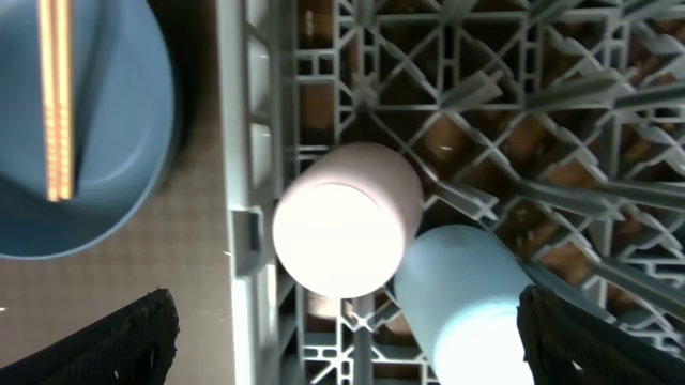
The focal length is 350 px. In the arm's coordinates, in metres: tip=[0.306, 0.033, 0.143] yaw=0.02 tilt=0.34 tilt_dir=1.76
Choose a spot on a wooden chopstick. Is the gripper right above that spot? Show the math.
Wooden chopstick: at (58, 19)
Going straight down, the gripper lands at: (346, 264)
Gap right in the image ≈ -0.174 m
Gap up in the image ≈ 0.124 m
Image right, in the arm's axes = (cos(yaw), sin(yaw)) = (cos(0.02), sin(0.02)) = (1.000, 0.020)
Image up, in the arm's axes = (-sin(yaw), cos(yaw)) = (-0.020, 1.000)
Move = gap right · image right + gap up · image up = -0.174 · (1.000, 0.020) + 0.124 · (-0.020, 1.000) = (-0.176, 0.121) m
Goal = tip + move = (0.306, 0.033) + (-0.176, 0.121) = (0.130, 0.154) m
Distance to move = √((-0.176)² + 0.121²) = 0.214 m
Lined up (within 0.02 m)? 0.214 ≥ 0.02, so no
